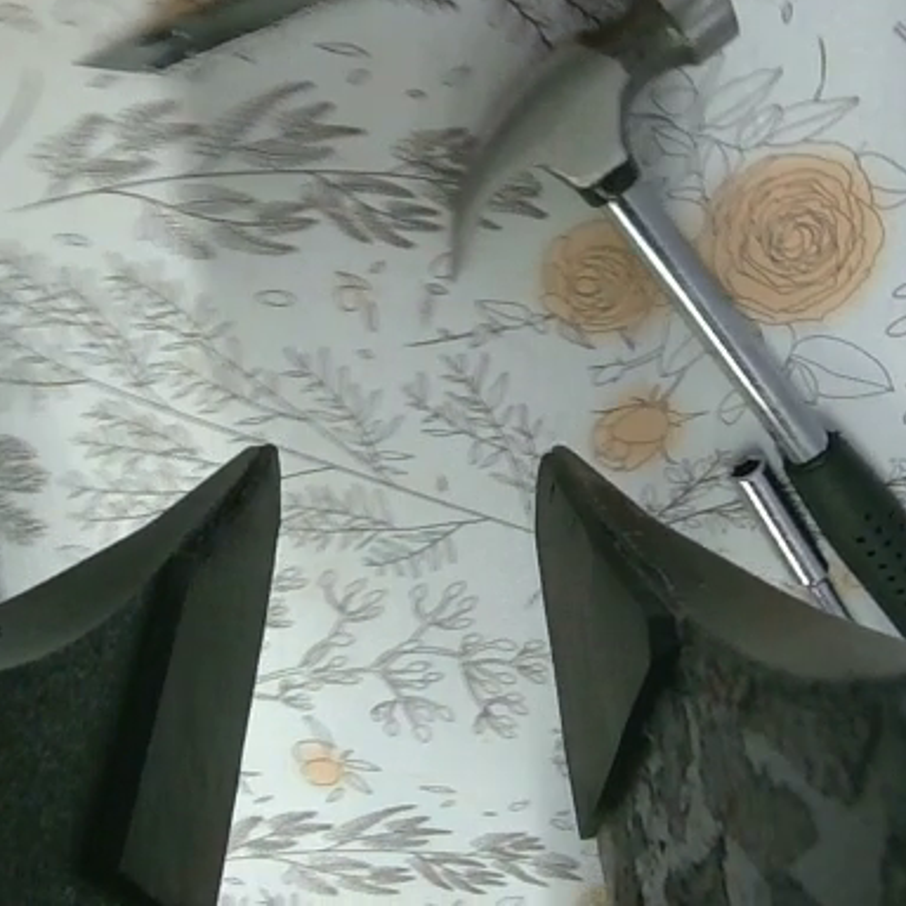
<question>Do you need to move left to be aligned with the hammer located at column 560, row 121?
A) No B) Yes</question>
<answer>A</answer>
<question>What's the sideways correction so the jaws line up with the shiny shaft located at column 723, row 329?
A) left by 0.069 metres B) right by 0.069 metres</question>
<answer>B</answer>
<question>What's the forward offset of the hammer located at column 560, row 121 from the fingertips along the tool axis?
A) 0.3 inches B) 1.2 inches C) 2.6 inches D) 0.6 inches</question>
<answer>C</answer>
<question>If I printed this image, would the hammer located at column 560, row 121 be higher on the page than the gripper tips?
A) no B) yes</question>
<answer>B</answer>
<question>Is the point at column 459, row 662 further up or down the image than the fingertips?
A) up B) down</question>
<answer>B</answer>
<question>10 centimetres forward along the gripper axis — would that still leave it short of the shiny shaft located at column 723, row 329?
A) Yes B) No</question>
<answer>B</answer>
